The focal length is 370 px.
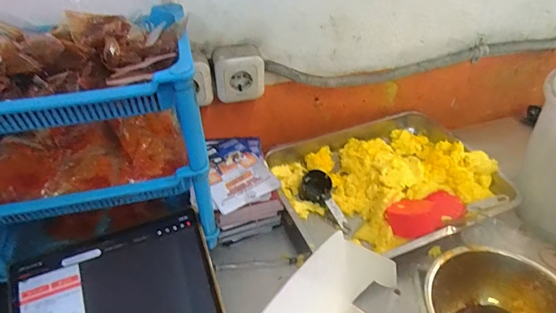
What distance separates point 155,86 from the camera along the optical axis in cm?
37.8

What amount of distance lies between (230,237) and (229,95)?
23.5 centimetres

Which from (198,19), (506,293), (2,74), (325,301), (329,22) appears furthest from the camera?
(329,22)

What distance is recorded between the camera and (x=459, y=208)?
0.601 m

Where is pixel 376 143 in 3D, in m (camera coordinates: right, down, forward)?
(0.193, -0.025, 0.738)

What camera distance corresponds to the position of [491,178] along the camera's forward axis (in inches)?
26.00

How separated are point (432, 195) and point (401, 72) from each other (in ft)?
0.795

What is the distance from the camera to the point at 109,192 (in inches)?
17.90

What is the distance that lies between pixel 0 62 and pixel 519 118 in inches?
38.61

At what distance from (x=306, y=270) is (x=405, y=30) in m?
0.507

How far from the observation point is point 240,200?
1.838 feet

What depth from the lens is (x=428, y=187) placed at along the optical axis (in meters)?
0.633

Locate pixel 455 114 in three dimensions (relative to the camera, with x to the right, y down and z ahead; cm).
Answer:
(41.0, -9.7, 86.3)

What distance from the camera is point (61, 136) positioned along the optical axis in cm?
52.0

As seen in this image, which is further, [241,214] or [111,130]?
[241,214]

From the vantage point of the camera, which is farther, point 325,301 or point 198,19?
point 198,19

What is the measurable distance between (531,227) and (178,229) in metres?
0.582

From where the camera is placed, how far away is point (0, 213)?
1.410 feet

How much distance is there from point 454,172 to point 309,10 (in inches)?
14.21

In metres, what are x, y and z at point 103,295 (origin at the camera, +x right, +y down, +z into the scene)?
(-0.230, 0.183, 0.494)

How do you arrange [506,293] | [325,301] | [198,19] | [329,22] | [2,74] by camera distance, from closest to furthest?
[2,74]
[325,301]
[506,293]
[198,19]
[329,22]

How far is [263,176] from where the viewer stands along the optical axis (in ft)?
1.944

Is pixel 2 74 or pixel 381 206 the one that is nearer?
pixel 2 74
